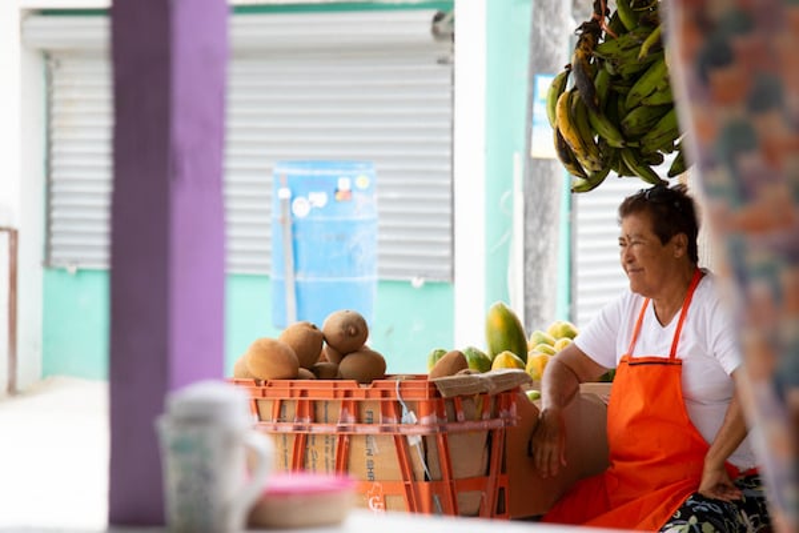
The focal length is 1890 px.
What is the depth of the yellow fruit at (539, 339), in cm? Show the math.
Edges: (528, 344), (555, 339)
True size ≈ 12.1 cm
Size in pixels = √((555 - 528)² + (344 - 339)²) = 27 px
Depth = focal length · true size / size in pixels = 1890 · 12.1 / 27 = 847.0 cm
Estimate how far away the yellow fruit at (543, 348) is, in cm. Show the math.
Edges: (529, 350), (556, 352)
True size ≈ 11.3 cm
Size in pixels = √((556 - 529)² + (352 - 350)²) = 27 px
Depth = focal length · true size / size in pixels = 1890 · 11.3 / 27 = 791.0 cm
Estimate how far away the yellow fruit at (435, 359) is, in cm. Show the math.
Edges: (445, 348), (427, 369)
True size ≈ 10.8 cm
Size in pixels = √((445 - 427)² + (369 - 348)²) = 28 px
Depth = focal length · true size / size in pixels = 1890 · 10.8 / 28 = 729.0 cm
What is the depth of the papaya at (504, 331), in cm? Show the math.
Edges: (495, 303), (494, 357)
True size ≈ 23.4 cm
Size in pixels = √((495 - 494)² + (357 - 303)²) = 54 px
Depth = focal length · true size / size in pixels = 1890 · 23.4 / 54 = 819.0 cm
